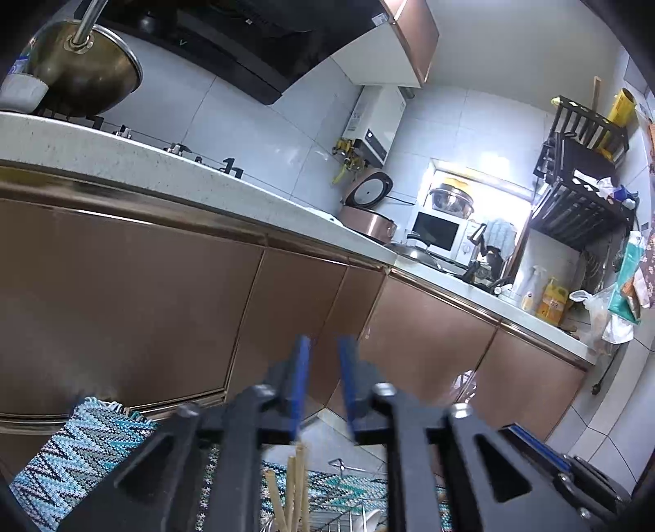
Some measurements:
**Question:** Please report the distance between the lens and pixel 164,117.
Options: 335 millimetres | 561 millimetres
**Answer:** 561 millimetres

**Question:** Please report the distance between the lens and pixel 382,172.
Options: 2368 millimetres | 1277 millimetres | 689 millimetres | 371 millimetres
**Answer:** 1277 millimetres

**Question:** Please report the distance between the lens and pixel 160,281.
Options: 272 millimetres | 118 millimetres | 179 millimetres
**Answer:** 272 millimetres

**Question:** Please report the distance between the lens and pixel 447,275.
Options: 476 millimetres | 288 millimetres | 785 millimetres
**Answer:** 785 millimetres

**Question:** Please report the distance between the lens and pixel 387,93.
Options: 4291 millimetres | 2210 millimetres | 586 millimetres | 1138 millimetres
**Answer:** 1138 millimetres

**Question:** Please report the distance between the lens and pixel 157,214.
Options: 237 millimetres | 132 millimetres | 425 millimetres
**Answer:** 237 millimetres

